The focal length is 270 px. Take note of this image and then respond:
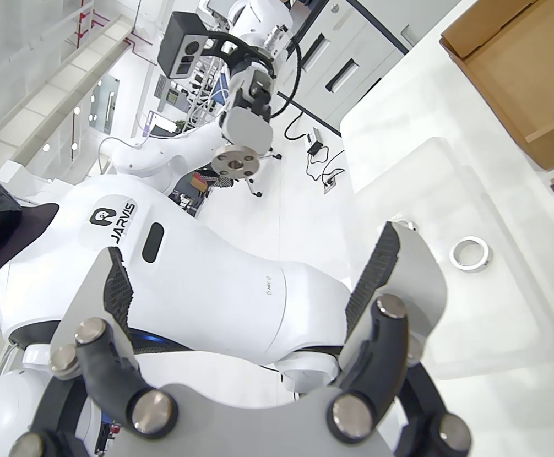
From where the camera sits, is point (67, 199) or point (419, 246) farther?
point (67, 199)

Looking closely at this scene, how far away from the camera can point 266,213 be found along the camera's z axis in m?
2.655

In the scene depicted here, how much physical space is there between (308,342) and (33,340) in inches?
16.83

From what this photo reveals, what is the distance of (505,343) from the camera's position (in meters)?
0.310

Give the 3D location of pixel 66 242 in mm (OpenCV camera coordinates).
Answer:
(-291, 20, 335)

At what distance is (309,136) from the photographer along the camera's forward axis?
7.633 ft

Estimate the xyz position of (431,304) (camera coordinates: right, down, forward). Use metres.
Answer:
(0.046, 0.023, 0.080)

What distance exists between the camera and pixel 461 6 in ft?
1.843

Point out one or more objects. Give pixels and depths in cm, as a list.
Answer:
- bushing (235, 163): 30.7 cm

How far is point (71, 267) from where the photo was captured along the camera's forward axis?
32.4 cm

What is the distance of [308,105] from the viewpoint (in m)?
1.005

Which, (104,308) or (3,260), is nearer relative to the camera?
(104,308)

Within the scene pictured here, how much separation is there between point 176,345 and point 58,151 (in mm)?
6301

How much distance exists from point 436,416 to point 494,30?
659 mm

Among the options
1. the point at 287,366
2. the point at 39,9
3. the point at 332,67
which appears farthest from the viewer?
the point at 39,9

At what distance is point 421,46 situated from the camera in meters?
0.629

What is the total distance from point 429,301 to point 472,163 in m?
0.456

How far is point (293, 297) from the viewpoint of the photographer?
1.643ft
